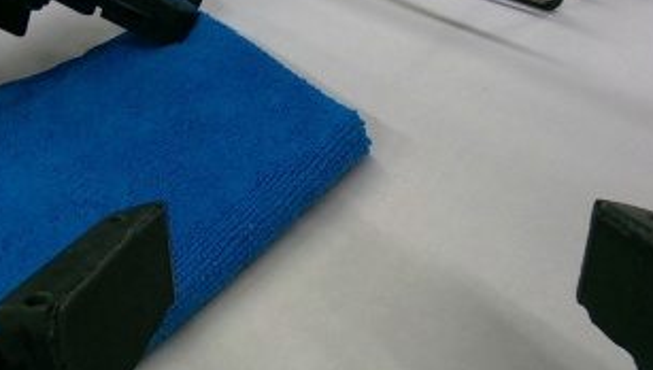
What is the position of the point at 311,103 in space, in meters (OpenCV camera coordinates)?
(-0.006, -0.031, 0.178)

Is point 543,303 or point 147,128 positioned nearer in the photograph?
point 543,303

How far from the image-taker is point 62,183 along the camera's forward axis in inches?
7.44

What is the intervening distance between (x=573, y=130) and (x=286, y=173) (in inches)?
4.01

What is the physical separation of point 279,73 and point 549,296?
0.431 ft

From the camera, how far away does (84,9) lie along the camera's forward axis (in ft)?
0.688

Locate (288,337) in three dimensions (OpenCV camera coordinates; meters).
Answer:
(-0.012, 0.047, 0.141)

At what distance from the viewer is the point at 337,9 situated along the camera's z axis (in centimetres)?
23.2

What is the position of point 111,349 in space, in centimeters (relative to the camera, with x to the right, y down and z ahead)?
(-3.3, 2.5, 7.0)

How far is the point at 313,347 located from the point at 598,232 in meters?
0.085

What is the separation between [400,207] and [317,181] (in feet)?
0.098

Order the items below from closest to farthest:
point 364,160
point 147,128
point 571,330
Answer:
point 571,330 < point 364,160 < point 147,128

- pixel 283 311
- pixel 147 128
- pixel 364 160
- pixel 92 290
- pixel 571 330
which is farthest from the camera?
pixel 147 128

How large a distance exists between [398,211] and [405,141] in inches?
1.23

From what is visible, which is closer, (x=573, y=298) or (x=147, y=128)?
(x=573, y=298)

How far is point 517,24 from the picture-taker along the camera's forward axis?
19.7 centimetres

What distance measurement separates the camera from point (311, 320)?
0.143 m

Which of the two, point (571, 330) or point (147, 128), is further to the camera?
point (147, 128)

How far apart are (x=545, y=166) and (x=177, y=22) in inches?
6.89

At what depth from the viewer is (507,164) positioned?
159 millimetres

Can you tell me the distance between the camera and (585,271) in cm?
9.2

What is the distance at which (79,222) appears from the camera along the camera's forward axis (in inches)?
6.88

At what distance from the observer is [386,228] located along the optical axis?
0.155 metres
